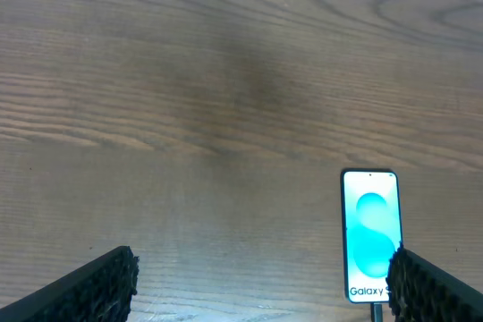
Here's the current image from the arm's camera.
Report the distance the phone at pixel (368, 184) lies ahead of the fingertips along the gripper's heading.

246 millimeters ahead.

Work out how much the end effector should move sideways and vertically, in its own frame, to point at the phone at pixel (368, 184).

You'd move 131 millimeters right and 116 millimeters down.

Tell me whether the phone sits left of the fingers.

no

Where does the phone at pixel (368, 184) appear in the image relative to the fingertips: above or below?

In the image, the phone at pixel (368, 184) is above the fingertips.

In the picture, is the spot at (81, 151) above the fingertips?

Yes.

